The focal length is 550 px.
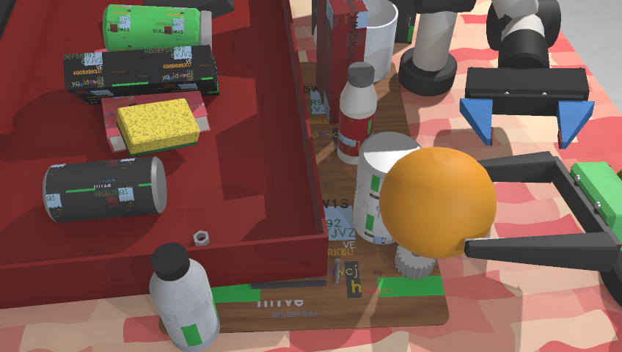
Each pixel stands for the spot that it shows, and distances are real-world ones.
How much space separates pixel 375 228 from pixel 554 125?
331 mm

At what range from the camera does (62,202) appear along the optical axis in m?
0.597

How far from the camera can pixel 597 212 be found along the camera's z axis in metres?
0.377

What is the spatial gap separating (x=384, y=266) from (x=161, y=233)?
0.257 m

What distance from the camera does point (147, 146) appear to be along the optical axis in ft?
2.139

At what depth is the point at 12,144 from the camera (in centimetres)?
72.3

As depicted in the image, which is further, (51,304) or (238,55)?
(238,55)

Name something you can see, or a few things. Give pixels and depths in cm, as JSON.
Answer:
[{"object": "box", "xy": [141, 72], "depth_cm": 68.8}, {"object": "jar", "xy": [155, 27], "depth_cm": 70.8}, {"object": "nut", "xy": [199, 235], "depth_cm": 62.6}, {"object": "bottle", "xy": [356, 111], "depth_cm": 63.6}]

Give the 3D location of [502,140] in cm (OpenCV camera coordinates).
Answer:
(25.6, -4.8, 73.6)

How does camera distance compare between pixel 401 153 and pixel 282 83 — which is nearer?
pixel 401 153

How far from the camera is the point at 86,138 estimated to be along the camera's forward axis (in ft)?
2.393

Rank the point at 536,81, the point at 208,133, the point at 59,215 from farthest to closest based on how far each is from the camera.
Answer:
the point at 208,133 → the point at 59,215 → the point at 536,81

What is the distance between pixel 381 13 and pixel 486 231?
0.505 m

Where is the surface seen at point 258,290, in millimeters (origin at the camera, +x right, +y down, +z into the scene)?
(-56, 122, 589)

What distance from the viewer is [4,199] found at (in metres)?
0.664

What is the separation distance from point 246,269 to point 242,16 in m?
0.499

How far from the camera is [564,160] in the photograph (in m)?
0.714

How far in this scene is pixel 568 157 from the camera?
0.717 metres
